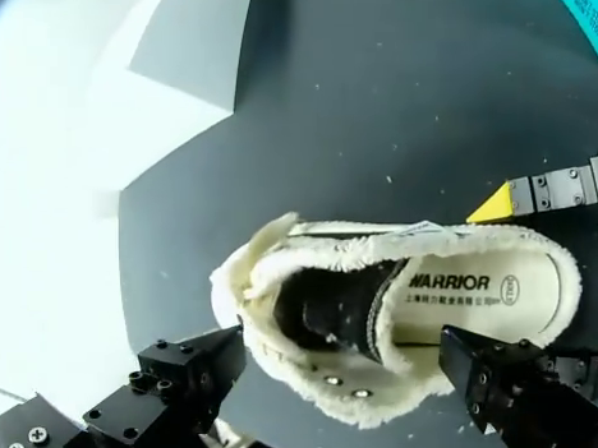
Looking at this photo, is the spot at pixel column 277, row 272 or the spot at pixel column 358, row 69 farther from where the picture was taken? Answer: spot at pixel column 358, row 69
How much distance separates the camera from the insole at column 487, row 287? Answer in cm. Roughly is fine. Answer: 12
Range to the spot at pixel column 346, row 379? Answer in cm. Roughly is fine. Answer: 12
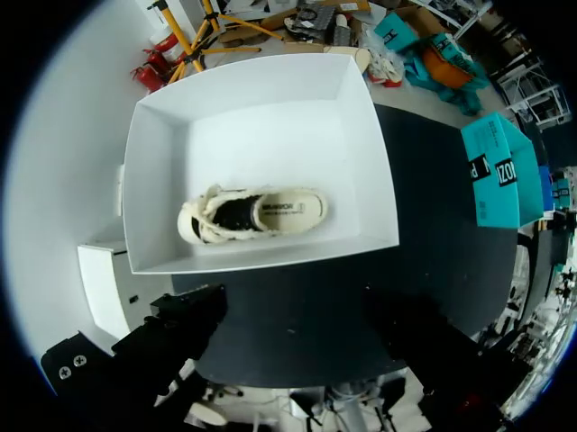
Looking at this photo, is the spot at pixel column 220, row 228 or the spot at pixel column 196, row 242 farther from where the picture was taken? Answer: spot at pixel column 196, row 242
How much distance separates the camera from the shoe at column 252, row 214? Answer in cm. Roughly is fine. Answer: 26
Range to the spot at pixel column 456, row 197? Answer in cm. Roughly is fine. Answer: 35
